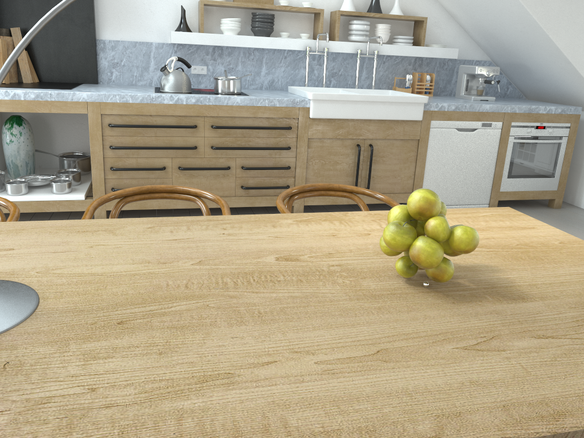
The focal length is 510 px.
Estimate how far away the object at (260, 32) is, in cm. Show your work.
Opposite edges: (250, 29), (273, 31)
Physical size ≈ 20.0 cm
Apparent size = √((273 - 250)² + (31 - 29)²) = 23 px
Depth = focal length · physical size / apparent size = 510 · 20.0 / 23 = 443.5 cm
